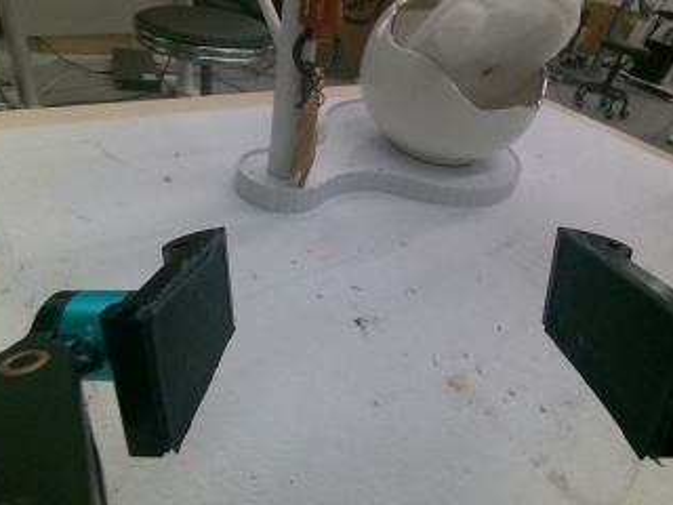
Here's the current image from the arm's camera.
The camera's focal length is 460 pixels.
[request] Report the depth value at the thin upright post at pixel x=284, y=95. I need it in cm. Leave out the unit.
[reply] 25.7
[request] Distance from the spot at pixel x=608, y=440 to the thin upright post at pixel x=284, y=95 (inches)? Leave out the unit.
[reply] 9.1
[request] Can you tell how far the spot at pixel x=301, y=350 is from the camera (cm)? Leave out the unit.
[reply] 19.2
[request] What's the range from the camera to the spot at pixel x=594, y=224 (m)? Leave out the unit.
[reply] 0.359
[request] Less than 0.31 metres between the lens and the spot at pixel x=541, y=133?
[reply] No.
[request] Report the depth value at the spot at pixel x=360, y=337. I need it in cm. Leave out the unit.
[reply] 20.5
